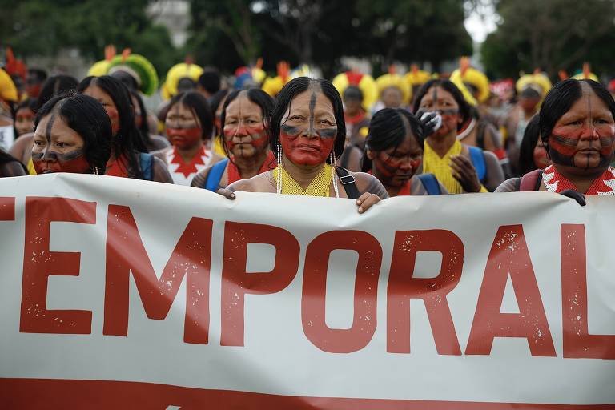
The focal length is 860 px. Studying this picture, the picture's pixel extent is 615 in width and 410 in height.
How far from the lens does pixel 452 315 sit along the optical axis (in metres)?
3.19

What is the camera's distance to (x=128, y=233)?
10.8 feet

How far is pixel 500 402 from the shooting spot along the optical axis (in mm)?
3064

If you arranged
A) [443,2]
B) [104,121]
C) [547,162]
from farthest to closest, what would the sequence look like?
[443,2] → [547,162] → [104,121]

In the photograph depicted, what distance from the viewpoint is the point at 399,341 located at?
10.4 ft

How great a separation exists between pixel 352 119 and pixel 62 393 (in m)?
7.22

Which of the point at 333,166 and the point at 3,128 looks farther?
the point at 3,128

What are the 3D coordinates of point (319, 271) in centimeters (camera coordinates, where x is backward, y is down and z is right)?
(-327, 25, 4)

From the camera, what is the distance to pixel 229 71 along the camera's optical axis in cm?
4041

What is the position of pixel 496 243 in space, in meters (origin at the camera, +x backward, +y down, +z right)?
(-3.25, 0.15, 0.72)

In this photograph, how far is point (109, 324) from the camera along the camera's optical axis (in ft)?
10.5

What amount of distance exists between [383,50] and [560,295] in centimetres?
3747

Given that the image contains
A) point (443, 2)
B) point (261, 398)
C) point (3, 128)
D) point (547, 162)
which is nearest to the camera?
point (261, 398)

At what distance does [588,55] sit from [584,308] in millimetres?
40240

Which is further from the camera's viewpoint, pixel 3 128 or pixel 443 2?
pixel 443 2

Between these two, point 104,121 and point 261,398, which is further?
point 104,121

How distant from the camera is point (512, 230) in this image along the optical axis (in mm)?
3244

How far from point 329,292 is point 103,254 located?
34.3 inches

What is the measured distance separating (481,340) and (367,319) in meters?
0.43

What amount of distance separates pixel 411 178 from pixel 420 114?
3.27 feet

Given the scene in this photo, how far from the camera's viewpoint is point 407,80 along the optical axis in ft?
50.9

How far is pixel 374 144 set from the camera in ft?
14.6

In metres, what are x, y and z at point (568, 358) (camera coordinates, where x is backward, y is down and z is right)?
(-3.11, 0.56, 0.95)
